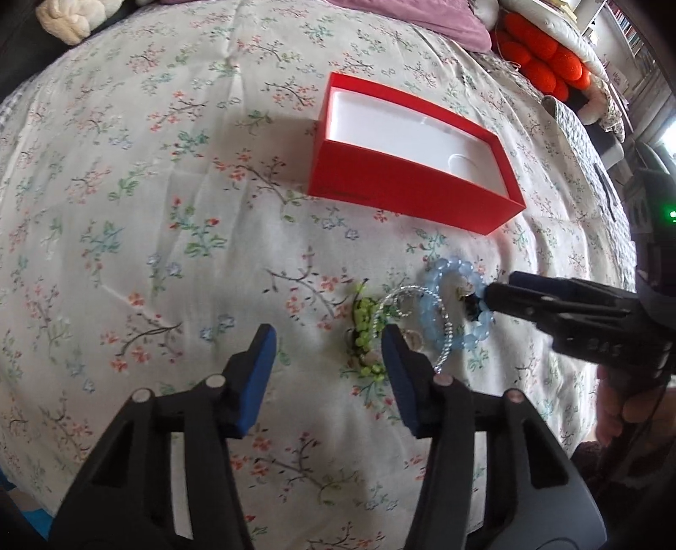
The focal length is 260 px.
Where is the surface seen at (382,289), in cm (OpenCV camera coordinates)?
(3.7, 1.6, 17.3)

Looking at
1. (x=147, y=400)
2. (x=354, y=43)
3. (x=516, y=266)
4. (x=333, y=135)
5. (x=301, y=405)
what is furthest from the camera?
(x=354, y=43)

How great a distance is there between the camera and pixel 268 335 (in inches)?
4.28

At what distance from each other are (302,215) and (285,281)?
0.049m

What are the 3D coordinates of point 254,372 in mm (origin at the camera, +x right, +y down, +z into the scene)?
(-26, 38, 84)

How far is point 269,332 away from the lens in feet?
0.365

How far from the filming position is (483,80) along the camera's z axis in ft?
1.008

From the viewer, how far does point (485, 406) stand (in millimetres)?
65

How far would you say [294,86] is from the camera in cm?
21.9

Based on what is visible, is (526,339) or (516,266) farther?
(516,266)

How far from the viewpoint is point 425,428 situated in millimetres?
64

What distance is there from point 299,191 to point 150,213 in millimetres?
111

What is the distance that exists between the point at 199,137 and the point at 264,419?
213mm

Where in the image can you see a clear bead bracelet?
[416, 308]

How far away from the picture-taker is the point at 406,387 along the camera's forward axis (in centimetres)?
8.1

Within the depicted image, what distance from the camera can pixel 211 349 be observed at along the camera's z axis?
0.448ft

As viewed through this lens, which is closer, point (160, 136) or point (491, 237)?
point (160, 136)

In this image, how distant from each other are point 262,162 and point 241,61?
161 mm
